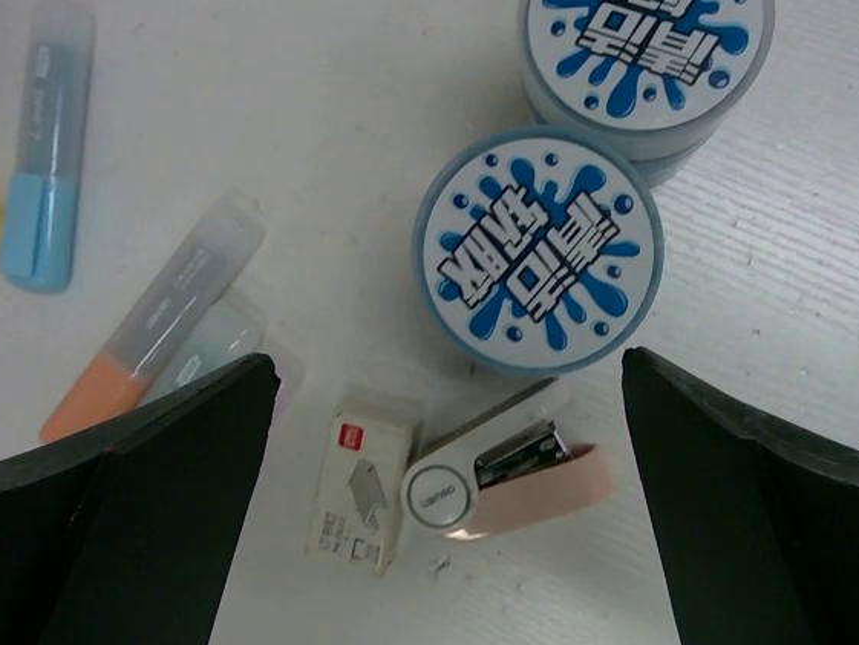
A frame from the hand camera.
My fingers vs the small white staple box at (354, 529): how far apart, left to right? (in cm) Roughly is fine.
4 centimetres to the left.

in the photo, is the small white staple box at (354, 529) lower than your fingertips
Yes.

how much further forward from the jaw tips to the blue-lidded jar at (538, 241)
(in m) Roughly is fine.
About 0.03 metres.

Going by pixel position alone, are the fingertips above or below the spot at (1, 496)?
Above.

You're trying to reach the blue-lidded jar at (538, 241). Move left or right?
Right.

